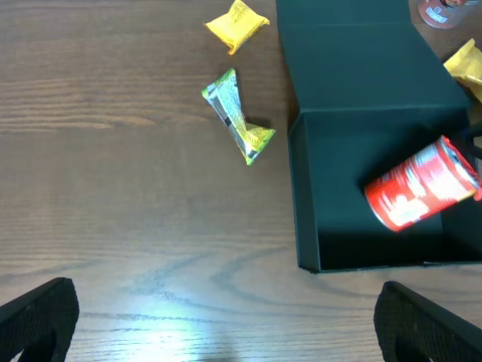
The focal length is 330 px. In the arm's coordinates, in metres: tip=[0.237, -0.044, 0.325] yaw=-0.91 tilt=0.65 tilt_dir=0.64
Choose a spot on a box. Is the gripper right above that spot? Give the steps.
Box: at (384, 101)
Where the gripper would land: (219, 257)
Gap right in the picture ≈ 0.190 m
Gap up in the picture ≈ 0.181 m
Picture right, in the arm's axes = (cos(yaw), sin(yaw)) = (cos(-0.91), sin(-0.91)) = (0.614, -0.790)
Picture up, in the arm's axes = (-sin(yaw), cos(yaw)) = (0.790, 0.614)
Move = gap right × picture right + gap up × picture up = 0.190 × (0.614, -0.790) + 0.181 × (0.790, 0.614) = (0.260, -0.039) m
Target = tip + move = (0.237, -0.044) + (0.260, -0.039) = (0.497, -0.083) m
Length of the move = √(0.260² + (-0.039)²) = 0.263 m
Lined up (within 0.02 m)? 0.263 ≥ 0.02, so no
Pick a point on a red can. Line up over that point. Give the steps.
Red can: at (433, 181)
Where the gripper would land: (219, 257)
Gap right in the picture ≈ 0.223 m
Gap up in the picture ≈ 0.082 m
Picture right, in the arm's axes = (cos(yaw), sin(yaw)) = (cos(-0.91), sin(-0.91)) = (0.614, -0.790)
Picture up, in the arm's axes = (-sin(yaw), cos(yaw)) = (0.790, 0.614)
Move = gap right × picture right + gap up × picture up = 0.223 × (0.614, -0.790) + 0.082 × (0.790, 0.614) = (0.202, -0.126) m
Target = tip + move = (0.237, -0.044) + (0.202, -0.126) = (0.439, -0.170) m
Length of the move = √(0.202² + (-0.126)²) = 0.238 m
Lined up already (within 0.02 m)? 0.238 ≥ 0.02, so no
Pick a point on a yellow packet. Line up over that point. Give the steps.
Yellow packet: at (234, 26)
Where the gripper would land: (219, 257)
Gap right in the picture ≈ 0.018 m
Gap up in the picture ≈ 0.315 m
Picture right, in the arm's axes = (cos(yaw), sin(yaw)) = (cos(-0.91), sin(-0.91)) = (0.614, -0.790)
Picture up, in the arm's axes = (-sin(yaw), cos(yaw)) = (0.790, 0.614)
Move = gap right × picture right + gap up × picture up = 0.018 × (0.614, -0.790) + 0.315 × (0.790, 0.614) = (0.260, 0.179) m
Target = tip + move = (0.237, -0.044) + (0.260, 0.179) = (0.497, 0.135) m
Length of the move = √(0.260² + 0.179²) = 0.316 m
Lined up already (within 0.02 m)? 0.316 ≥ 0.02, so no
